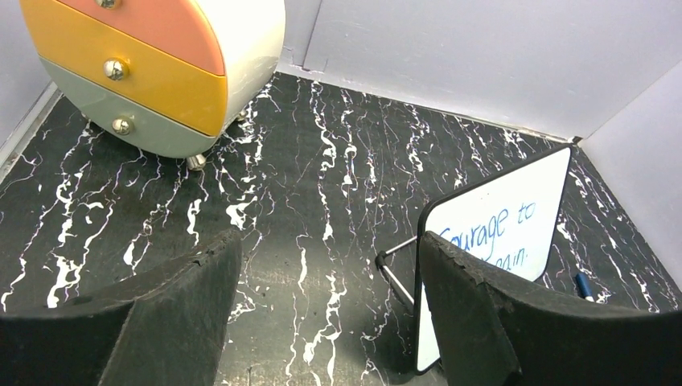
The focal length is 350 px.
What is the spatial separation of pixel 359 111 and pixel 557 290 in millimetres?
466

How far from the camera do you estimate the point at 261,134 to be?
0.560 metres

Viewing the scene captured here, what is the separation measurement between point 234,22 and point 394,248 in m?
0.347

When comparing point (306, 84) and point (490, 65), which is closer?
point (306, 84)

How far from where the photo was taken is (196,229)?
16.72 inches

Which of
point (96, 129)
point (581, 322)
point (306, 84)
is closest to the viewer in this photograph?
point (581, 322)

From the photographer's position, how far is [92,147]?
44.7 cm

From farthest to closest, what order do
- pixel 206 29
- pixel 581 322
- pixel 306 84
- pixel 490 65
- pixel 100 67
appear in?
pixel 490 65 > pixel 306 84 > pixel 100 67 > pixel 206 29 > pixel 581 322

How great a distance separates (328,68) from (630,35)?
0.627 meters

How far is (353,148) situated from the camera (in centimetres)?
61.2

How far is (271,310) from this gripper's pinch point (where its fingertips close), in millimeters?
278

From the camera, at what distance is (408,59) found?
28.05 inches

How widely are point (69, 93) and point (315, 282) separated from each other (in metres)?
0.376

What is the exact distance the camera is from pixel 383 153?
2.060 ft

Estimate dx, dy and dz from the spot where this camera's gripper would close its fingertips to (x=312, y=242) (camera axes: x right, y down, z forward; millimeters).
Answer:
(-27, 44, 318)

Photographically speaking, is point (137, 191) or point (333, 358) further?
point (137, 191)

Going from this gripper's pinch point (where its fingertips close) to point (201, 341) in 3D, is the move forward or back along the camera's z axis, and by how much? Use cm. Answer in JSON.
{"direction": "back", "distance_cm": 4.7}

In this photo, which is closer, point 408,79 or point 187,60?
point 187,60

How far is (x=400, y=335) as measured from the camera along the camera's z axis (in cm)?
42.6

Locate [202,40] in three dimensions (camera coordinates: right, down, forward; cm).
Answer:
(-12.2, -14.4, 31.8)

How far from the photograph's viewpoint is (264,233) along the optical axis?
0.452 m

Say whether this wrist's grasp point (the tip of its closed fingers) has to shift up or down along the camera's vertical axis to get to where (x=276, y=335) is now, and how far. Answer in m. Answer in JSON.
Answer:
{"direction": "down", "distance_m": 0.135}

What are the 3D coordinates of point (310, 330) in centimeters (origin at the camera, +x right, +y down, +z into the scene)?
(-2.8, 15.3, 39.4)

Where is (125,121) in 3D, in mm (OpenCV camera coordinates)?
(-248, -88, 407)

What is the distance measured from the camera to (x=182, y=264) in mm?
99

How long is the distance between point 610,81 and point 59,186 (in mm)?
1065

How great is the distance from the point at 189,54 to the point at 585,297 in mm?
671
